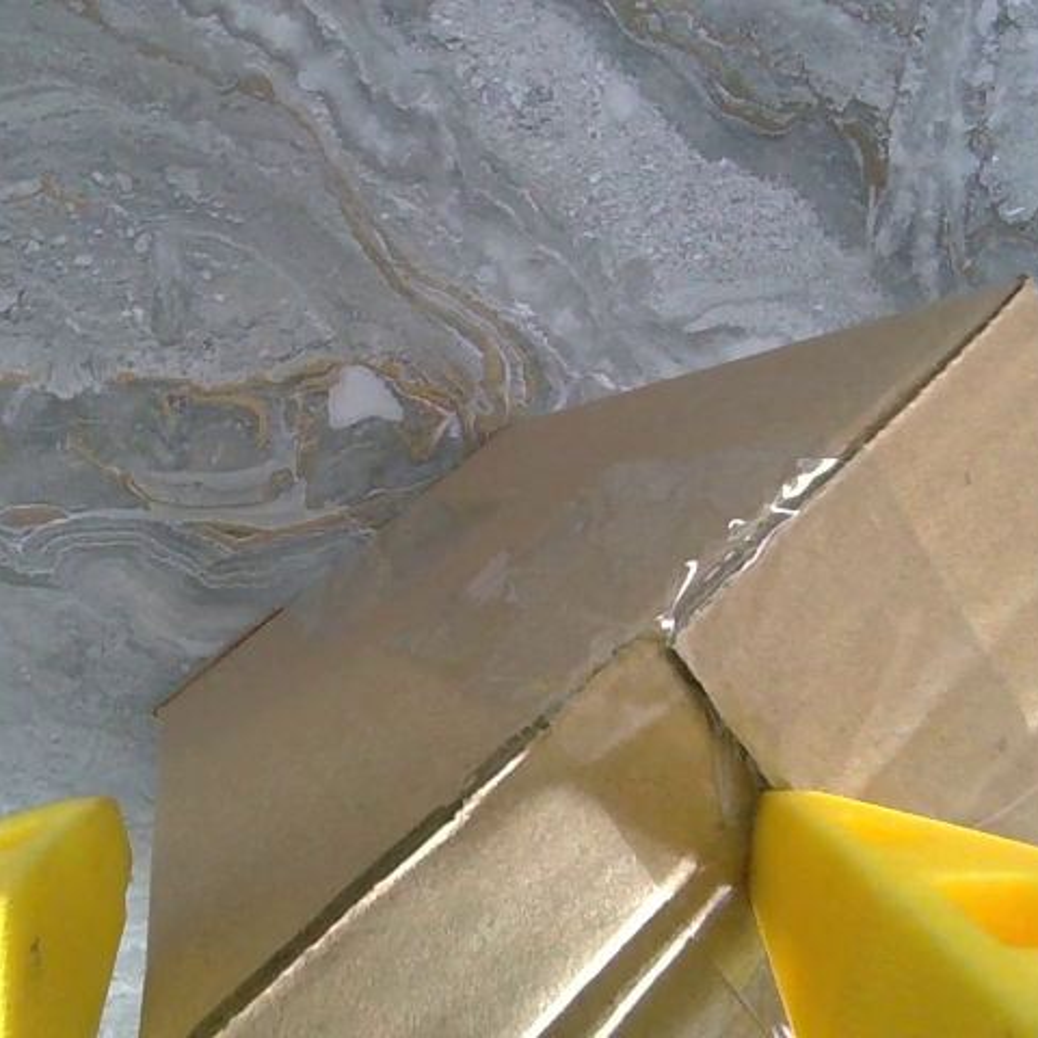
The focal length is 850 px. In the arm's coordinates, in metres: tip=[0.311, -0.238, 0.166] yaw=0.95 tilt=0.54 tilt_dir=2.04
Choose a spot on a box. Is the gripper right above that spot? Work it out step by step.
Box: pixel (461, 788)
Spot straight below the gripper: (433, 839)
Offset right in the image ≈ -0.001 m
Offset up in the image ≈ 0.009 m
Image right, in the arm's axes = (cos(yaw), sin(yaw)) = (cos(0.95), sin(0.95)) = (0.582, 0.813)
Image up, in the arm's axes = (-sin(yaw), cos(yaw)) = (-0.813, 0.582)
Move = offset right × image right + offset up × image up = -0.001 × (0.582, 0.813) + 0.009 × (-0.813, 0.582) = (-0.008, 0.004) m
New position = tip + move = (0.311, -0.238) + (-0.008, 0.004) = (0.303, -0.234) m
Distance to move = √((-0.008)² + 0.004²) = 0.009 m
Lined up (within 0.02 m)? 0.009 < 0.02, so yes
